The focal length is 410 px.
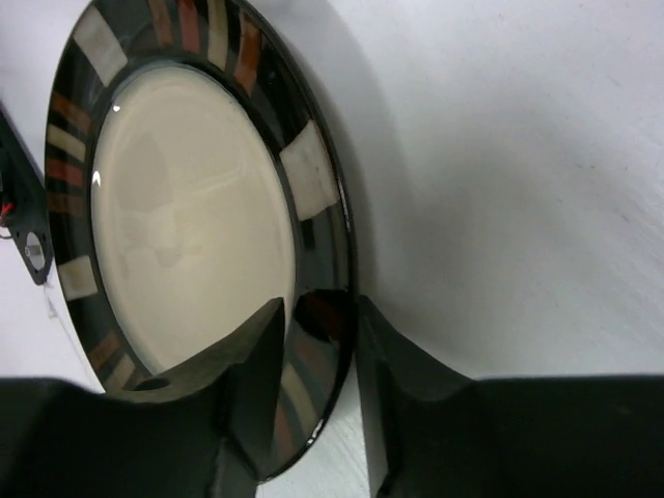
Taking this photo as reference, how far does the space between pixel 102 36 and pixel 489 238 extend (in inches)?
7.50

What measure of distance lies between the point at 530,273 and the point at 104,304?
222mm

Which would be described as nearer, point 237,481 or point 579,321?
point 237,481

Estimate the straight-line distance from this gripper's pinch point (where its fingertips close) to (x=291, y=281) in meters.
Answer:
0.01

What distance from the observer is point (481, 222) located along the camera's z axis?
0.389 ft

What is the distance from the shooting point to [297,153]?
0.458 ft

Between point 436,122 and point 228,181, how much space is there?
87 millimetres

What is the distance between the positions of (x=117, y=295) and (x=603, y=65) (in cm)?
23.9

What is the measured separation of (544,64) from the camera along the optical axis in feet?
0.33

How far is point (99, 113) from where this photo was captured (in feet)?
0.68

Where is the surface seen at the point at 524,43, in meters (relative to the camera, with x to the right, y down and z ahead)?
(0.048, -0.053, 0.103)

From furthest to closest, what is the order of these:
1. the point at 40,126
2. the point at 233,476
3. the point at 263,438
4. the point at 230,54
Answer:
the point at 40,126
the point at 230,54
the point at 263,438
the point at 233,476

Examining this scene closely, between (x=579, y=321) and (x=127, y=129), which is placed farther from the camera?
(x=127, y=129)

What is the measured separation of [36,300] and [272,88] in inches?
14.07

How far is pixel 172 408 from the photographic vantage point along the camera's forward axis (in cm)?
4.8

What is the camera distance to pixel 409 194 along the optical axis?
13.0cm

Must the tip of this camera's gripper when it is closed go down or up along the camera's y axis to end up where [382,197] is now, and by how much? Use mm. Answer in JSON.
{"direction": "up", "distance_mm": 37}

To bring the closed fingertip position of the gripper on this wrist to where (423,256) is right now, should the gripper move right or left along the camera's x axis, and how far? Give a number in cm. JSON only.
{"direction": "right", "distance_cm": 3.4}

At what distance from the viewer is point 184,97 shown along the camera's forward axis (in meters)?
0.17

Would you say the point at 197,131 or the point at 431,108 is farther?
the point at 197,131

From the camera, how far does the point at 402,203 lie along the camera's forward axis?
0.13 metres

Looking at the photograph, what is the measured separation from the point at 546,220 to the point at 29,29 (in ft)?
1.14

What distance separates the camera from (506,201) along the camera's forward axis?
4.48 inches

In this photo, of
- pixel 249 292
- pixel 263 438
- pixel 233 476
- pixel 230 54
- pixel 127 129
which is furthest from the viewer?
pixel 127 129

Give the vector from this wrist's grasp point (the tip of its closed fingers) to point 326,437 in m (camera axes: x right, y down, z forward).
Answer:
(0.002, 0.060, 0.026)

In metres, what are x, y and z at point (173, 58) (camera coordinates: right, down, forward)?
(-0.067, -0.081, 0.170)

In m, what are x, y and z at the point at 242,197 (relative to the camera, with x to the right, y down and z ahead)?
(-0.037, -0.022, 0.165)
